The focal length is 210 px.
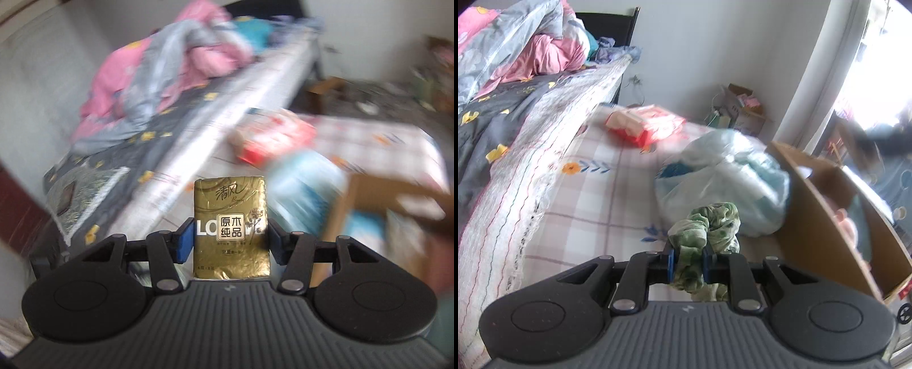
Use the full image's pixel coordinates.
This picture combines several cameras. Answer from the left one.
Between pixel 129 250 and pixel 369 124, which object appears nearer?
pixel 129 250

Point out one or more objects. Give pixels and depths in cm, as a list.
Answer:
- gold tissue pack [230,224]: 11.4 cm

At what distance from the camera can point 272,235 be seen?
0.107 m

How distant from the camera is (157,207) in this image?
486 millimetres

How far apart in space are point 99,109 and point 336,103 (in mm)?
1622

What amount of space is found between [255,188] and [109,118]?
1.276m

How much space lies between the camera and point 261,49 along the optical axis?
3.845 ft

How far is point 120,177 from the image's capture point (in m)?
0.644

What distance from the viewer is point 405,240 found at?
0.232 metres

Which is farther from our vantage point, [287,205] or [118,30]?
[118,30]

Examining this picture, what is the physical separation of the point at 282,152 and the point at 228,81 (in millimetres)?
570

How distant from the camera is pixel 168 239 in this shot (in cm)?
9.5

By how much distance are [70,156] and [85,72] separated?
1982 millimetres

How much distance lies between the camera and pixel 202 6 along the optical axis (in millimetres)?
1013

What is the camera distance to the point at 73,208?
56.3 cm

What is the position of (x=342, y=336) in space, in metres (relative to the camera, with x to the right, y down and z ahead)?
(0.028, 0.040, 0.036)

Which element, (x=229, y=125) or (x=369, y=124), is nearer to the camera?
(x=369, y=124)

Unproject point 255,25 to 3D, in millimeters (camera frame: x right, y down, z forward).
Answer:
(165, -1009, 1170)
